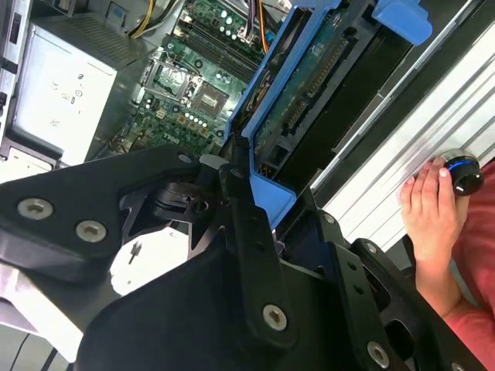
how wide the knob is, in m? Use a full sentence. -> The estimated width of the knob is 0.046 meters.
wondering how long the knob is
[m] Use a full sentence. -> The object referred to as the knob is roughly 0.075 meters long.
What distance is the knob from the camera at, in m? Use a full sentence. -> From the viewpoint of this photo, the knob is 0.471 meters away.
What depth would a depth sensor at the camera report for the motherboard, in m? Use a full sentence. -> Along the camera's viewing axis, the motherboard is 0.434 meters out.
